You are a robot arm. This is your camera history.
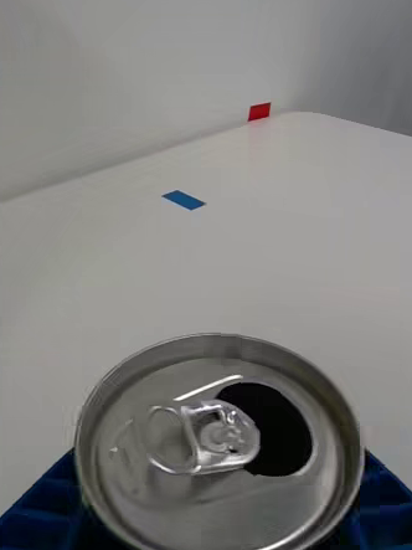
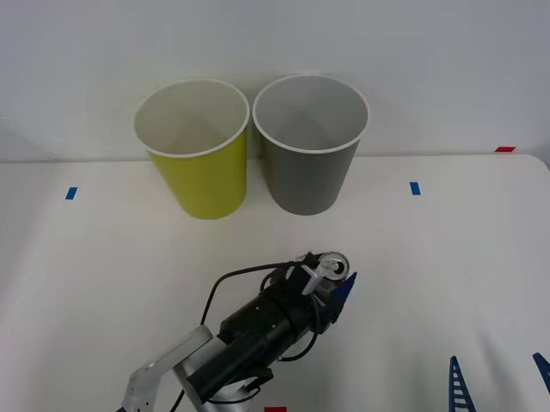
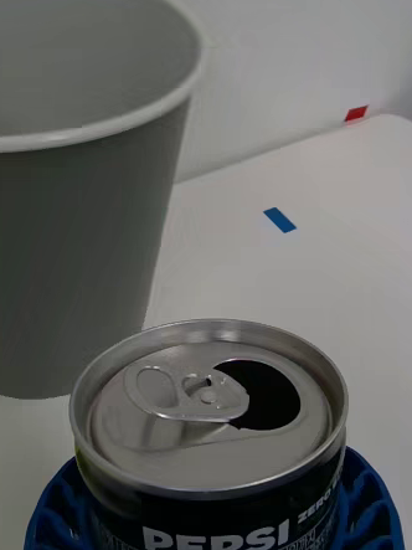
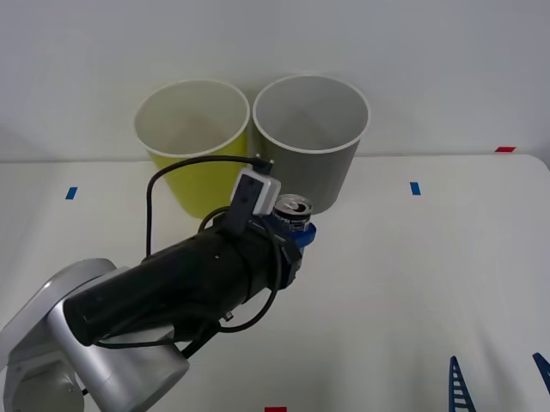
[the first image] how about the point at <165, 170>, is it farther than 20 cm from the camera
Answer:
Yes.
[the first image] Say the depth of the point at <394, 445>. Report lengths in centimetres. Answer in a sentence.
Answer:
It's about 21 cm away.
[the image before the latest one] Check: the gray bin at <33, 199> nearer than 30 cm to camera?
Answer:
Yes.
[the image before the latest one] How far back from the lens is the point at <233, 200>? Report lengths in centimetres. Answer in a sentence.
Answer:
It's 53 cm away.
